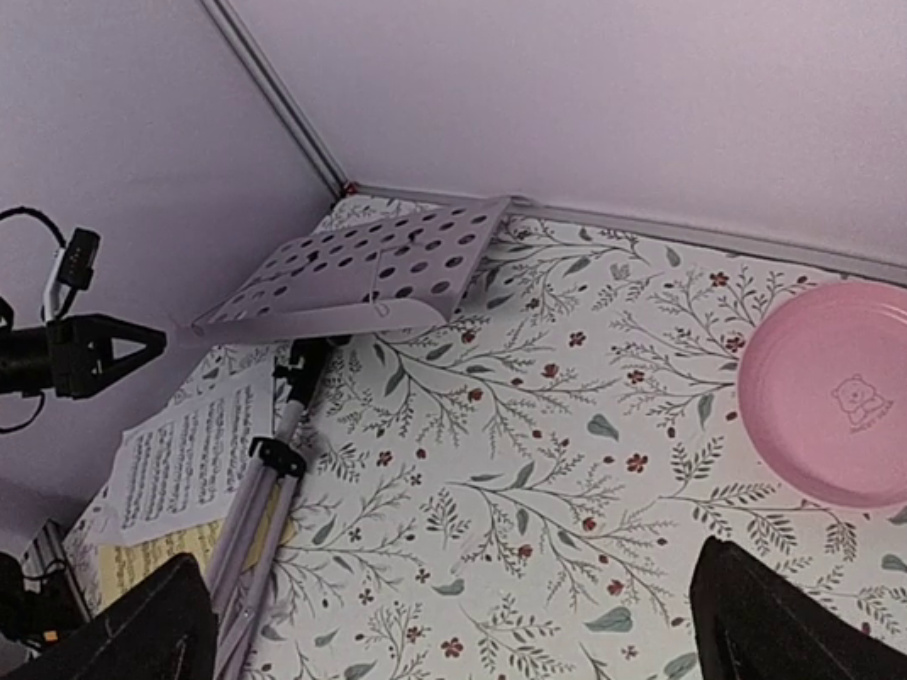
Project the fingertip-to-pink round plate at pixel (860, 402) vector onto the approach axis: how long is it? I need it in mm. About 221 millimeters
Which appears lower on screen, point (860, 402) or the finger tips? The finger tips
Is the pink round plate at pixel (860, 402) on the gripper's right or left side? Right
